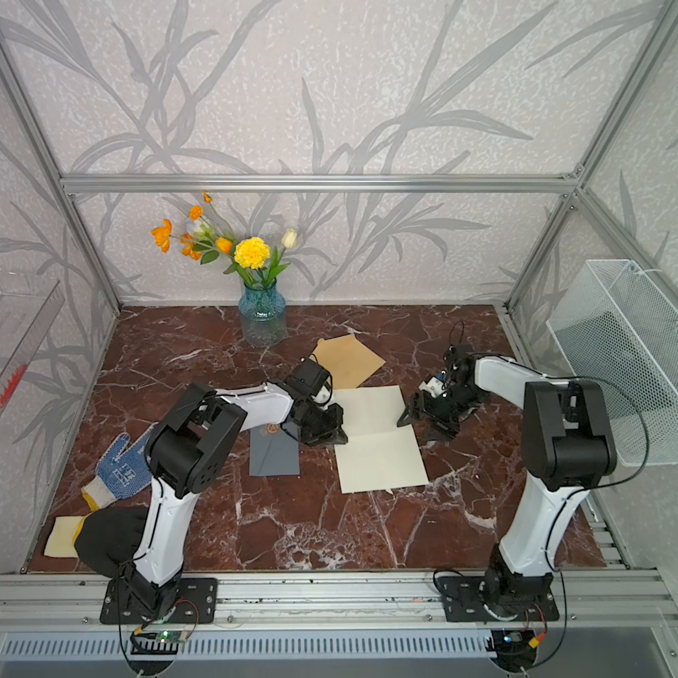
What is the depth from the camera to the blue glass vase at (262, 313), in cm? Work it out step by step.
Physical size ≈ 12.0 cm
Edges: (239, 315), (286, 311)
Apparent size = √((286 - 239)² + (315 - 311)²) = 47 px
Focal length ≈ 420 px
Depth = focal length · physical size / apparent size = 420 · 12.0 / 47 = 107.2 cm
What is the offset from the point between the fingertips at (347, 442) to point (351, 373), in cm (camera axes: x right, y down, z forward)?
2.6, -14.6, 12.9
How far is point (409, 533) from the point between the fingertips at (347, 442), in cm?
22.0
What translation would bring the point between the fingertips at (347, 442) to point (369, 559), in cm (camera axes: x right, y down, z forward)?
2.3, 18.9, -14.5
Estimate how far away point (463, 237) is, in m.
1.113
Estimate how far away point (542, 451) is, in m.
0.533
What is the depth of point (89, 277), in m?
1.140
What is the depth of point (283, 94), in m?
0.838
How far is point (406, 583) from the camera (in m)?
0.781
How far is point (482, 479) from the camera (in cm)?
90.2
